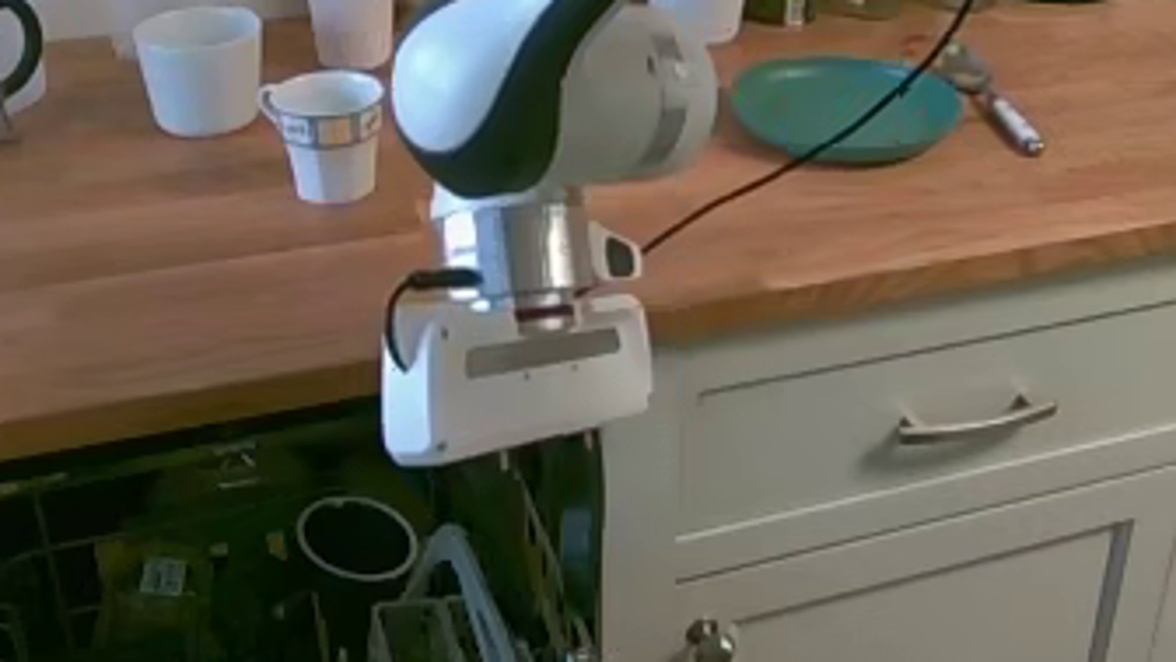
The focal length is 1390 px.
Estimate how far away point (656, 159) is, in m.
0.70
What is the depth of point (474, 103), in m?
0.62
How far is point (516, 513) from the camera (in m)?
0.73
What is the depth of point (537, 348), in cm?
76.2
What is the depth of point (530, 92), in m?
0.62
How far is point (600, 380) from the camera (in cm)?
79.7
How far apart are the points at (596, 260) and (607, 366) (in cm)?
7.0
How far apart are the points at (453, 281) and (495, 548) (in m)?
0.14
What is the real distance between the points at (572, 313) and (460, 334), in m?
0.08
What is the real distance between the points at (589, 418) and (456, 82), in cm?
25.1
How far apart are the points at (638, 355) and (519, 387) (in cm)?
11.2
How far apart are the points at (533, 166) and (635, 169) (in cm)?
8.0
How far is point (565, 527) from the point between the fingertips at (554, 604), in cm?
4.3
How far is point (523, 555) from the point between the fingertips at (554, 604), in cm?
4.9
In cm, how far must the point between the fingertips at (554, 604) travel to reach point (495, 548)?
5.3
